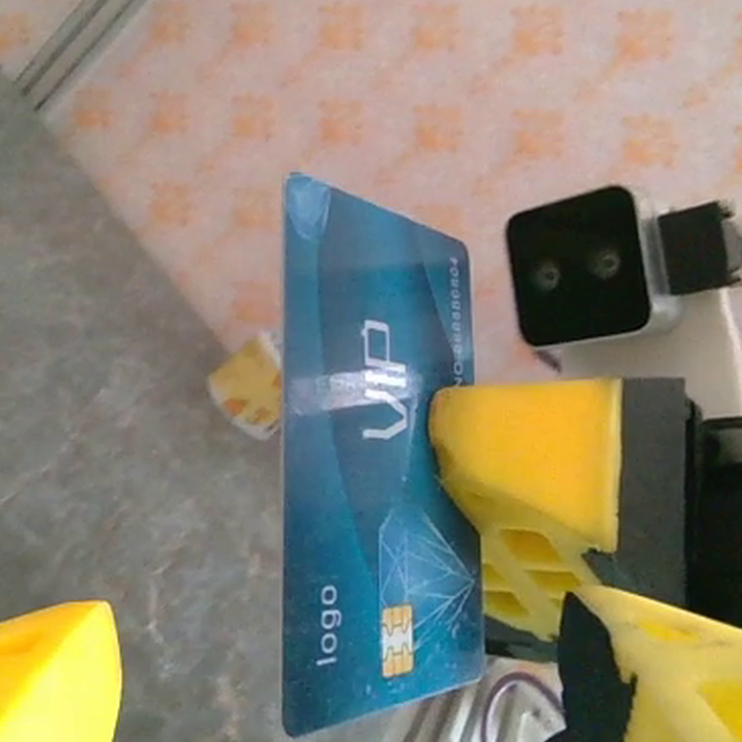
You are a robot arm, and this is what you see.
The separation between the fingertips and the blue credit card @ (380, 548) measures 3.8 cm.
